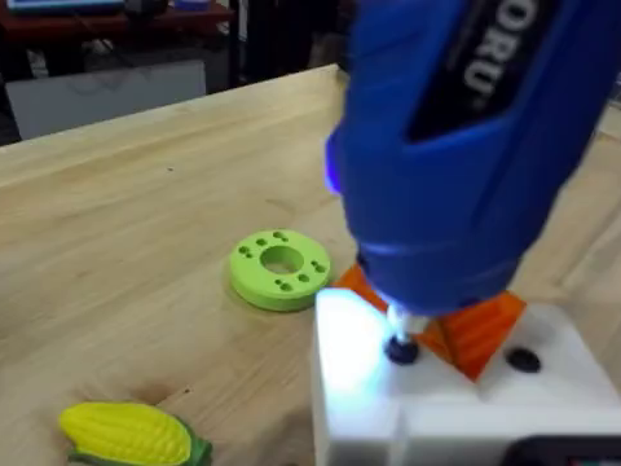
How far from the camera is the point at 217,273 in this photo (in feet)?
1.36

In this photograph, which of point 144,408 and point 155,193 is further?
point 155,193

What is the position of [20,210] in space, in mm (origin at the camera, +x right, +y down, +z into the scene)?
(-286, -22, 454)

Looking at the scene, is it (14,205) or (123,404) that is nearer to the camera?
(123,404)

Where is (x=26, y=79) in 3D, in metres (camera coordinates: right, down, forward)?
(-0.842, -0.454, 1.374)

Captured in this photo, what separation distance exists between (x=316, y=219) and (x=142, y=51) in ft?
4.33

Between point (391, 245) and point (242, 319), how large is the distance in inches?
11.11

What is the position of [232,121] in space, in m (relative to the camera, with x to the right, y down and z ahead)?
(-0.111, -0.158, 0.665)

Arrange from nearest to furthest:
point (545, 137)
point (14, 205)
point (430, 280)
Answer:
point (545, 137) → point (430, 280) → point (14, 205)

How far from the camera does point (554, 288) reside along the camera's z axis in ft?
1.48

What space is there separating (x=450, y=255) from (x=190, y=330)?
11.43 inches

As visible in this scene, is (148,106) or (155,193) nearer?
(155,193)

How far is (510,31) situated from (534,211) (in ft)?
0.12

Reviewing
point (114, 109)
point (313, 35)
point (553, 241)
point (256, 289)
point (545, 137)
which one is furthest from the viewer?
point (313, 35)

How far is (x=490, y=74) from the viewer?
3.37 inches

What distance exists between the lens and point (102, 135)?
0.59 meters

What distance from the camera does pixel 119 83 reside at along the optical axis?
150.0 centimetres

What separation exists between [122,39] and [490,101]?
155.2 cm

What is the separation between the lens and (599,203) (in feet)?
1.93

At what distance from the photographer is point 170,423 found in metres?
0.27

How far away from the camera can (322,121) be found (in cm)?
69.8

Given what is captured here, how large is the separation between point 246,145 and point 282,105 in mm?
148

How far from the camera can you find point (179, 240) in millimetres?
445
